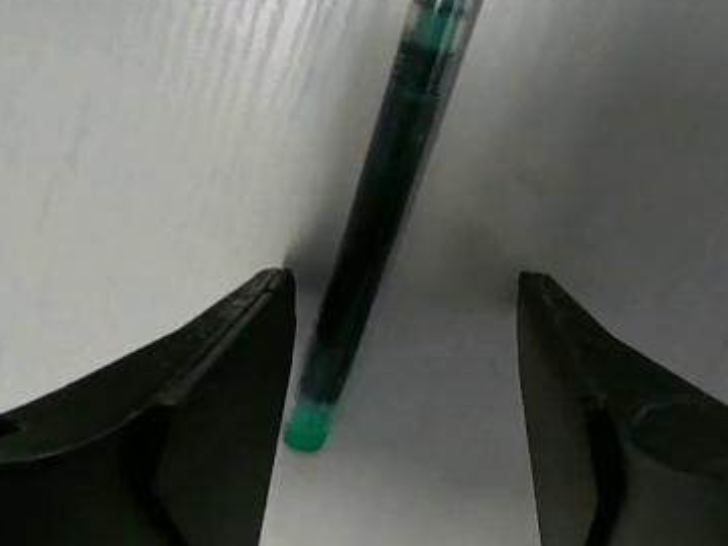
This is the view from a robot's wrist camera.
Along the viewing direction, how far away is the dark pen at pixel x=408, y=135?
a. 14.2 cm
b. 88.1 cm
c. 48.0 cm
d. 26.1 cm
a
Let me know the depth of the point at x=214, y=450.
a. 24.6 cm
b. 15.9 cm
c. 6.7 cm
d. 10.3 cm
d
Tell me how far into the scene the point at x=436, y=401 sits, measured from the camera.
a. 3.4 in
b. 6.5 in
b
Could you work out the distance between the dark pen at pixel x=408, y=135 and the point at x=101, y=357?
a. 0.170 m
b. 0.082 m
b
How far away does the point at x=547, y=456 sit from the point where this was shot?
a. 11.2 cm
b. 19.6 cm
a
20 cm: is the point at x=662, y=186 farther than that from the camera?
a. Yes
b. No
b
